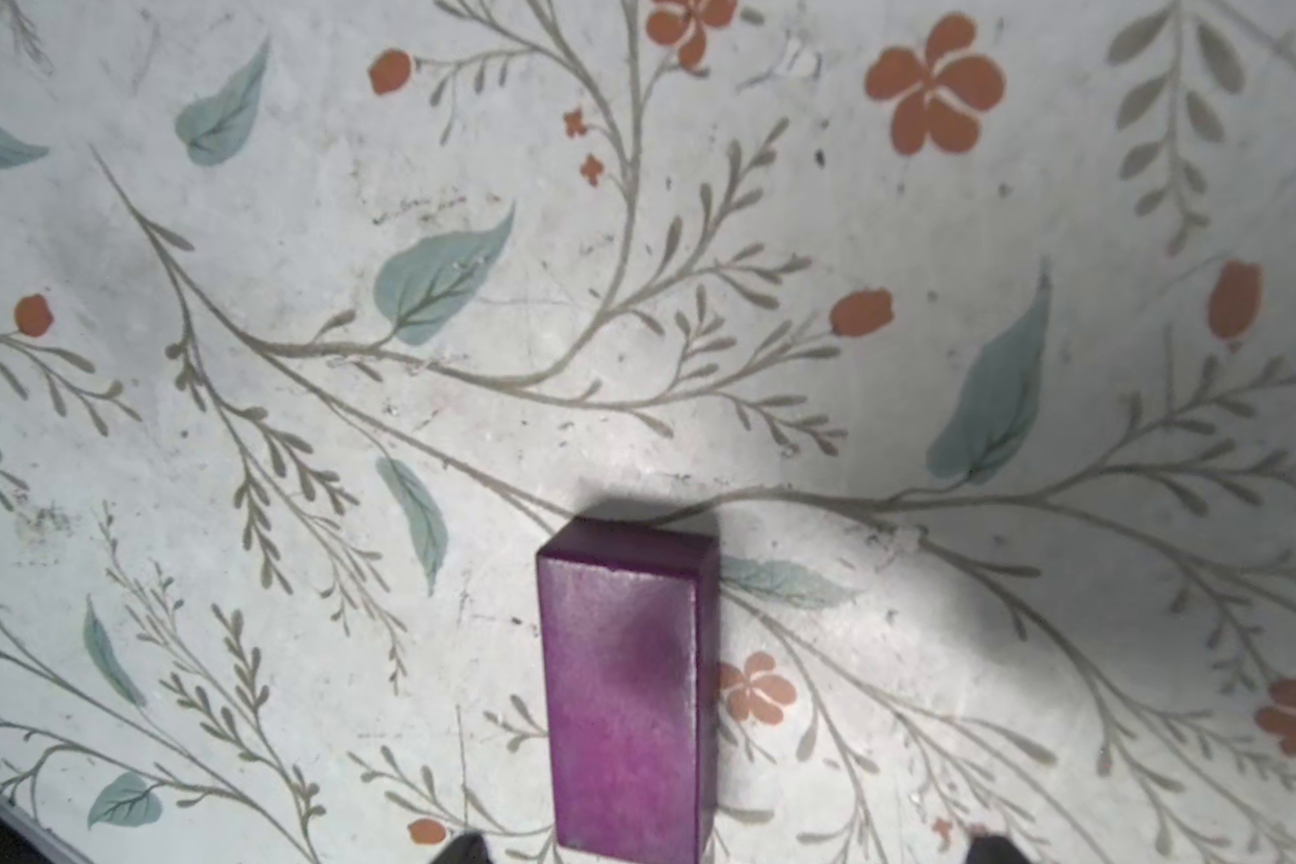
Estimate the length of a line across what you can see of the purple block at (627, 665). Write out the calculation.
True size ~ 6.0 cm
Edge pixels: (626, 862), (629, 521)
Size in pixels = sqrt((629 - 626)**2 + (862 - 521)**2) = 341 px
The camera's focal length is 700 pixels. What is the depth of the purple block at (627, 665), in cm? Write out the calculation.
Depth = focal length * true size / size in pixels = 700 * 6.0 / 341 = 12.3 cm
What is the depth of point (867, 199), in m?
0.10
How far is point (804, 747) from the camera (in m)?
0.13
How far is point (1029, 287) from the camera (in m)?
0.10
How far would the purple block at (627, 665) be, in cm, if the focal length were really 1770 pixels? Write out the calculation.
Depth = focal length * true size / size in pixels = 1770 * 6.0 / 341 = 31.1 cm
